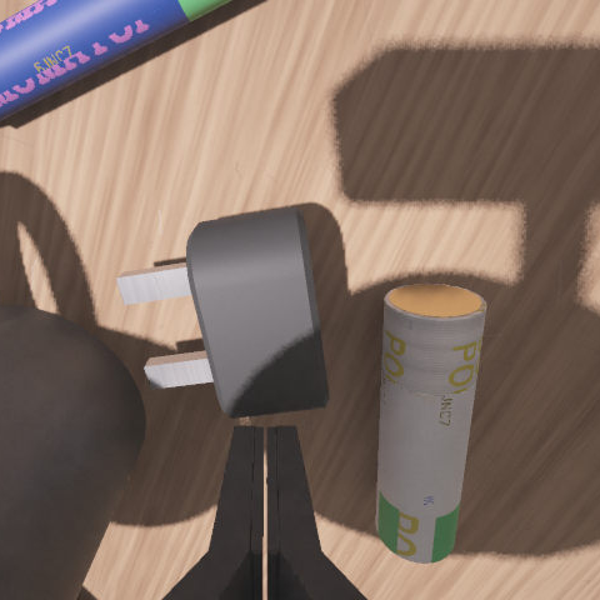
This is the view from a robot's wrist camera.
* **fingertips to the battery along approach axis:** 6 mm
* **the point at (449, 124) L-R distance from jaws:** right 39 mm
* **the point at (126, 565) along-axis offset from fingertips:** 28 mm
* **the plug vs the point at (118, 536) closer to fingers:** the plug
